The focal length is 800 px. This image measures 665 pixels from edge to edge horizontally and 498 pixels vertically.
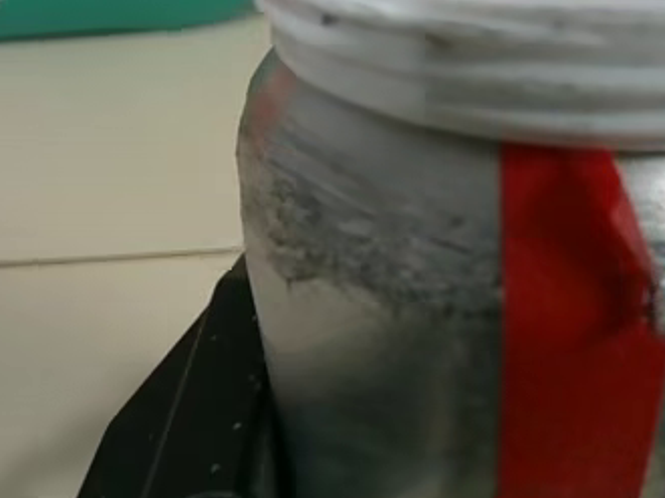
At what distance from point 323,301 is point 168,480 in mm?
18

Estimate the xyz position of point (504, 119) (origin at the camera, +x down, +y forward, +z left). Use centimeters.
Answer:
(-0.8, 5.0, -1.1)

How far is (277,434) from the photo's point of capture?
0.068m

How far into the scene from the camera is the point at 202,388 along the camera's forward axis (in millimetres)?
68

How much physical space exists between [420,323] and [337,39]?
2.0 cm

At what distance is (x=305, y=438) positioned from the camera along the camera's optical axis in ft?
0.209

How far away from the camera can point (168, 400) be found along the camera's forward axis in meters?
0.068

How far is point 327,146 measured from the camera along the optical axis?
0.056 meters

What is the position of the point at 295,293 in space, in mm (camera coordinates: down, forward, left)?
(3, 59, 3)

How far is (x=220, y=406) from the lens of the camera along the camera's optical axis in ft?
0.218

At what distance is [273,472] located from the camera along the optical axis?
0.219 ft

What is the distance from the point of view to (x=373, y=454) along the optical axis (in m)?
0.059

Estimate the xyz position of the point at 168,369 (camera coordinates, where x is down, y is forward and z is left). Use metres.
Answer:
(0.010, 0.071, 0.014)

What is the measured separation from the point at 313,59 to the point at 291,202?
1.0 cm

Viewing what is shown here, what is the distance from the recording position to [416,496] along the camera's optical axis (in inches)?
2.32
